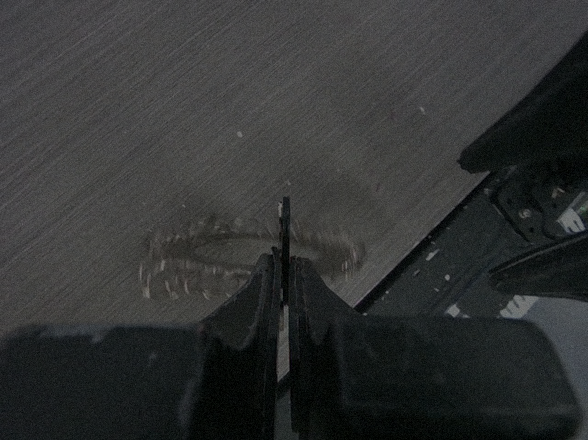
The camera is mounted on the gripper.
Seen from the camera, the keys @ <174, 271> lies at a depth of 0.305m.
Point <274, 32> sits 0.332m from the camera.
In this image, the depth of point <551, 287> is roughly 0.139m.
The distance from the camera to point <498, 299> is 0.367m.
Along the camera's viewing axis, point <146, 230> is 0.302m out.
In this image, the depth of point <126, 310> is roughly 0.296m.
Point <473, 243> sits 0.366m from the camera.
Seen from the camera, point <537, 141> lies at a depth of 0.170m.
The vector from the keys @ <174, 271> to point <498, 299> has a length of 0.319m.
